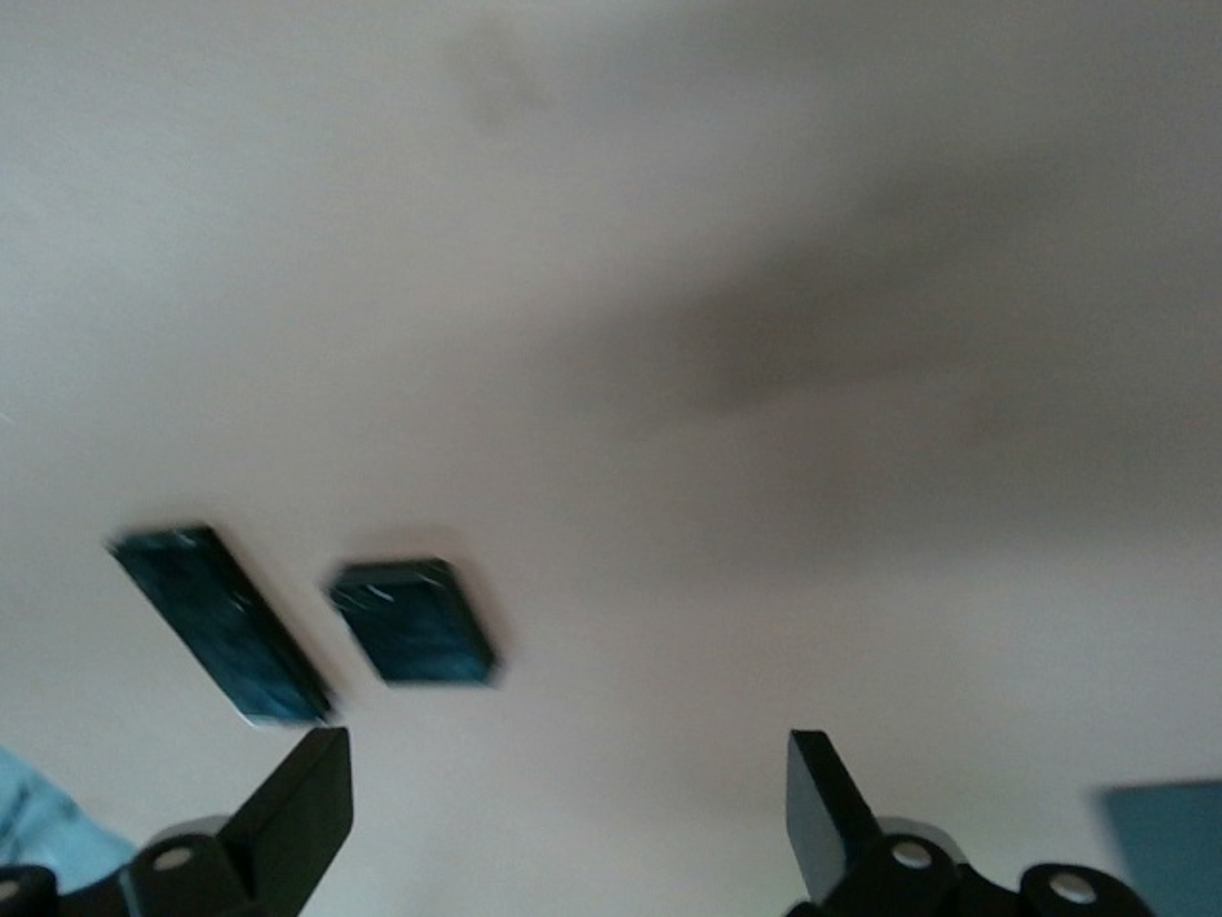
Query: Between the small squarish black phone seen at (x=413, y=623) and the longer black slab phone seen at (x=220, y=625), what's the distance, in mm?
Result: 135 mm
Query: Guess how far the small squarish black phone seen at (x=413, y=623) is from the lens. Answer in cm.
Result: 38.2 cm
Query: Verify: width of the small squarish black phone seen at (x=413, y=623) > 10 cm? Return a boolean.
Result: False
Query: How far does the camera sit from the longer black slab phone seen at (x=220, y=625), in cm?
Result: 42.9 cm
